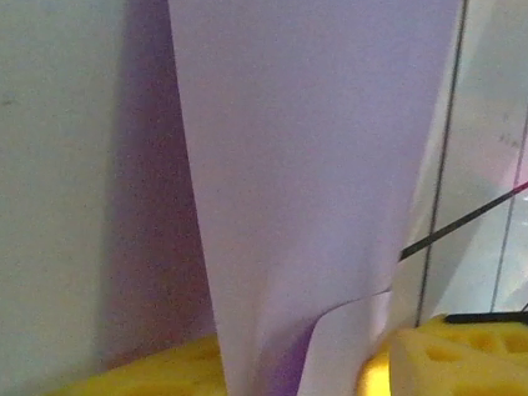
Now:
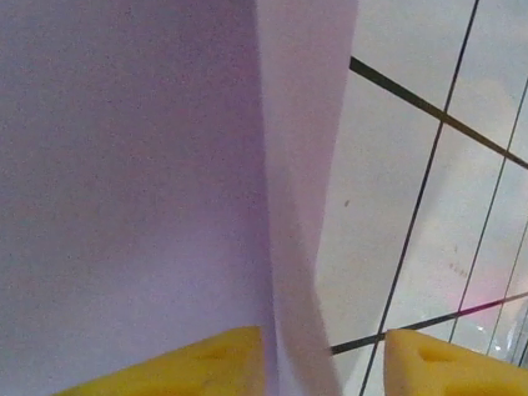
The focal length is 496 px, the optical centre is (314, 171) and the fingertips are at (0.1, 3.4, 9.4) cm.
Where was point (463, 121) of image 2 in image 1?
out of view
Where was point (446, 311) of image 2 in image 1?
[501, 192]
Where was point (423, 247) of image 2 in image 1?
[470, 123]
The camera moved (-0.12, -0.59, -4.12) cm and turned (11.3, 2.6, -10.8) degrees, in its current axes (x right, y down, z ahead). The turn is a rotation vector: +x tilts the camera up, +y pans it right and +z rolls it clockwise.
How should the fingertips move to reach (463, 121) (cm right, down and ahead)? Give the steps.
Match in image 1: out of view, so can't triangulate
Depth ≈ 23.0 cm
Right of the camera = (x - centre x) · depth / focal length = (463 - 314) · 23.0 / 496 = 6.9 cm
Down from the camera = (y - centre y) · depth / focal length = (121 - 171) · 23.0 / 496 = -2.3 cm
From the fingertips = (right, down, depth) - fingertips = (6.9, -2.3, 23.0) - (0.1, 3.4, 9.4) = (6.8, -5.7, 13.6) cm
Would closing now pinch that exact spot? no
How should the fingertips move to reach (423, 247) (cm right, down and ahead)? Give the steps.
Match in image 1: (470, 123)
Lens distortion: small
With the camera's turn undone = (470, 123) rotated by (-11.3, -2.6, 10.8) degrees = (443, 248)
Shift in x = 443 - 423 = 20 px
Pixels from centre = 443 - 314 = 129 px
Depth = (focal length · move right - pixels from centre · move ahead) / shift = (496 · (-0.12) - 129 · (-4.12)) / 20 = (-59.52 - (-531.48)) / 20 = 471.96 / 20 = 23.6 cm
Right of the camera = (x - centre x) · depth / focal length = (423 - 314) · 23.6 / 496 = 5.2 cm
Down from the camera = (y - centre y) · depth / focal length = (247 - 171) · 23.6 / 496 = 3.6 cm
From the fingertips = (right, down, depth) - fingertips = (5.2, 3.6, 23.6) - (0.1, 3.4, 9.4) = (5.1, 0.2, 14.2) cm
Would closing now pinch that exact spot? no
